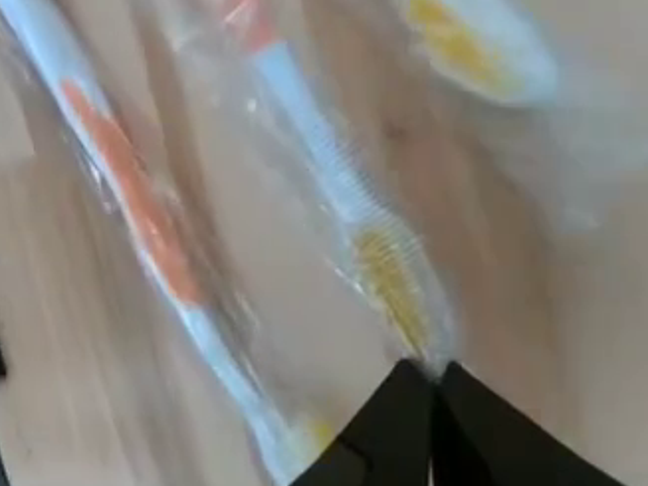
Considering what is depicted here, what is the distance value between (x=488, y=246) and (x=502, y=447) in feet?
0.194

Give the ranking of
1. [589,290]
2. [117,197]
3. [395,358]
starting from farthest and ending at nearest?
1. [117,197]
2. [395,358]
3. [589,290]

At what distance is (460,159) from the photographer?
4.89 inches

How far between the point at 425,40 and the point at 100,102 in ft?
0.274

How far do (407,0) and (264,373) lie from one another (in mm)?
88

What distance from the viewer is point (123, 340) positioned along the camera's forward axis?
17.4cm

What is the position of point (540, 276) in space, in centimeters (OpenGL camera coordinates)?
(4.1, -0.6, -12.0)

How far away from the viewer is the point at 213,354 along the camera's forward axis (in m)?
0.160

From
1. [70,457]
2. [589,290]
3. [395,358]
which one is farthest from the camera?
[70,457]

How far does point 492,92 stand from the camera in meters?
0.119

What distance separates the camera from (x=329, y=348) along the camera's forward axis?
0.144m

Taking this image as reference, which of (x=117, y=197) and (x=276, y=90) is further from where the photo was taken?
(x=117, y=197)

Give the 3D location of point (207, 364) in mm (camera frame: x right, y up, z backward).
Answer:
(-29, -30, -161)

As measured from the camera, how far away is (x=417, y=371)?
97 millimetres

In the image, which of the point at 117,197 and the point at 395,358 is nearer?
the point at 395,358

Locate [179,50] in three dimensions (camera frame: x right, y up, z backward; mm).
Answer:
(-32, 43, -151)

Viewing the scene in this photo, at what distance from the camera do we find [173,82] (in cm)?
15.3

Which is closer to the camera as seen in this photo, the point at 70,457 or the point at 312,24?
the point at 312,24

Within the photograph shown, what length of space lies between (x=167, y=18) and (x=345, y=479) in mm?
120

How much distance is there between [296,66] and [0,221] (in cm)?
10.4

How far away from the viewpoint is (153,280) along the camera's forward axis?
0.165 m

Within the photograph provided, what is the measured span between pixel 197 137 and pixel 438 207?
0.060 metres

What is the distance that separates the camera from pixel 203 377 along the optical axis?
0.163 meters
